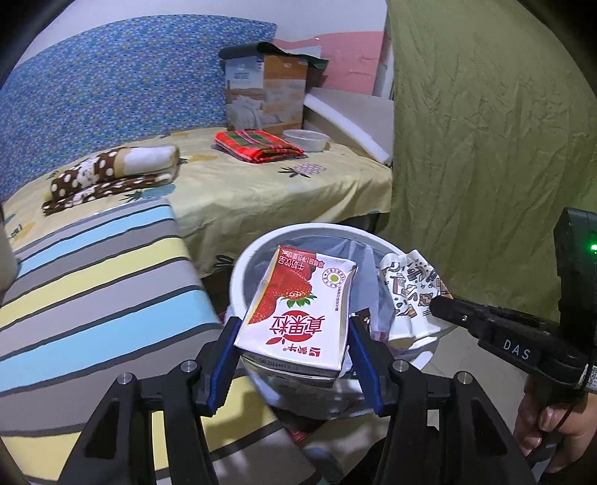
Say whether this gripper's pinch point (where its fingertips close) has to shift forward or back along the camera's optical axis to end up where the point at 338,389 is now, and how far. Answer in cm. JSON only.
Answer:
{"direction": "forward", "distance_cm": 2.5}

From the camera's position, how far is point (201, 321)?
193mm

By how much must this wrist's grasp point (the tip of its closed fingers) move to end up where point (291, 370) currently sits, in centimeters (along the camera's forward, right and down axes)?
(-3.2, -0.2, 1.6)

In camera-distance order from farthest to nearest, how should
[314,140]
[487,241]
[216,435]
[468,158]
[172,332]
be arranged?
[314,140] → [487,241] → [468,158] → [172,332] → [216,435]

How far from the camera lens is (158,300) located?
200mm

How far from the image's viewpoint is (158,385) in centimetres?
6.5

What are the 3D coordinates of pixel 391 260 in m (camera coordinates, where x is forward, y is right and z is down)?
(0.206, 0.091, -0.001)

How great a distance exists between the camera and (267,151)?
2.478 feet

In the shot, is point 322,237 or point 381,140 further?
point 381,140

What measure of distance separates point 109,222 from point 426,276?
44.7cm

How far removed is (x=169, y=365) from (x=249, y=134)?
1.034 metres

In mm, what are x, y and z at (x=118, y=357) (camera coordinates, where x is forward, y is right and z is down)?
(144, -156, 84)

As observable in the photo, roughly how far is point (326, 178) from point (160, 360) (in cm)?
70.7

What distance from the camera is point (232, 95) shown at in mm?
1040

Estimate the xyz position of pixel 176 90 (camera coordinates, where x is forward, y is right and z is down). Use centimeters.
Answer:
(91.0, -68.9, -98.8)

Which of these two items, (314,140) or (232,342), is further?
(314,140)

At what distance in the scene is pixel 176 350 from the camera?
0.544 ft

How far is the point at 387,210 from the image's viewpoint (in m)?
0.904

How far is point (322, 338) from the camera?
103 millimetres

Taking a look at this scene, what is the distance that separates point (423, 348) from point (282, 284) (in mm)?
155

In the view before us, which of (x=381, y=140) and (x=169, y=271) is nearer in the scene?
(x=169, y=271)

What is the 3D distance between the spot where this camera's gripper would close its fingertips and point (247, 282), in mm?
135

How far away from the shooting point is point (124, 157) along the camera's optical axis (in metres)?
0.486

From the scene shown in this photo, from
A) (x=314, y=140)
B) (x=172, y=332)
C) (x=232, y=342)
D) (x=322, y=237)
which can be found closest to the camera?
(x=232, y=342)

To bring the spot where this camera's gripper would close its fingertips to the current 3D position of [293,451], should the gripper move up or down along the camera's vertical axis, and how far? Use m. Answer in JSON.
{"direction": "down", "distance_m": 0.100}

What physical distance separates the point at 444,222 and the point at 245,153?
83.5 centimetres

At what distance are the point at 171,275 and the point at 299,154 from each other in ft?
2.615
